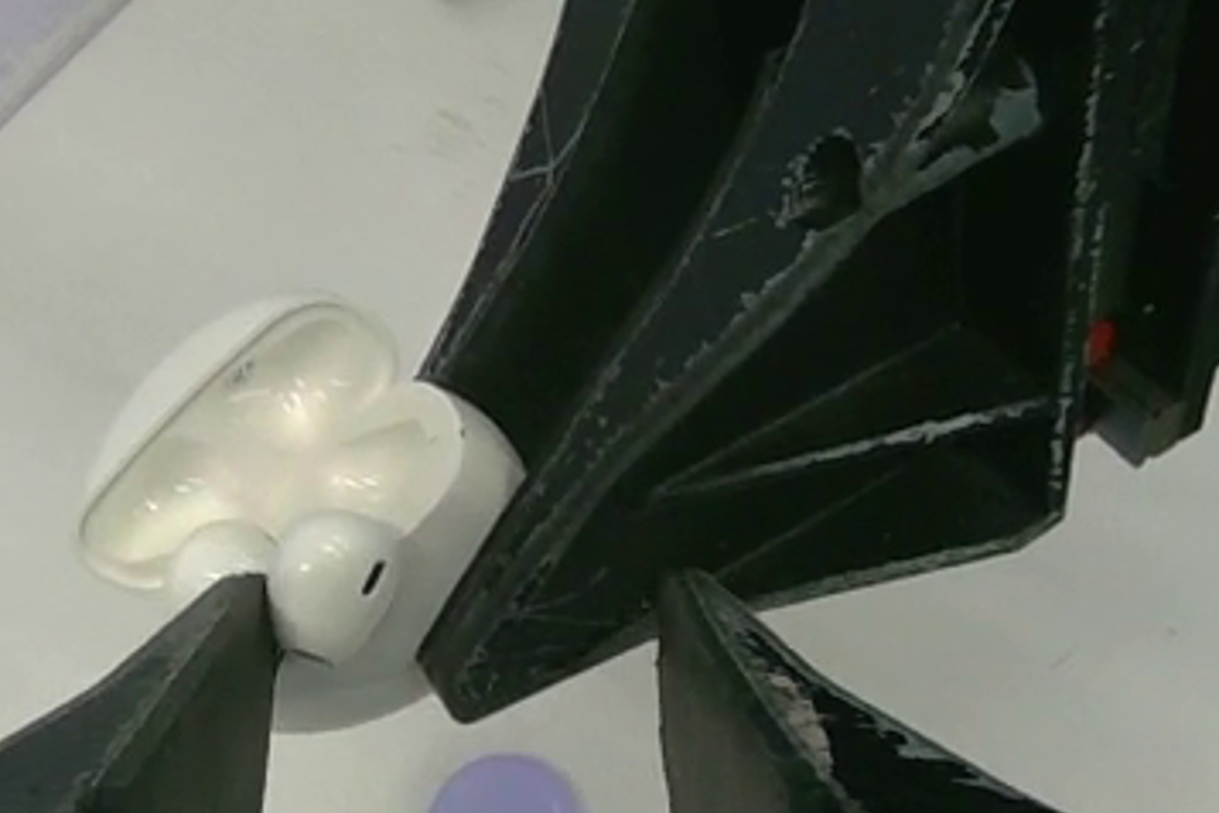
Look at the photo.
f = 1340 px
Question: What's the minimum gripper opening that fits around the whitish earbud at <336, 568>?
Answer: 1.3 centimeters

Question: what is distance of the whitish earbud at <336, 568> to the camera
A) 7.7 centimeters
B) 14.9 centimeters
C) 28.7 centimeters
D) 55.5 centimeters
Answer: B

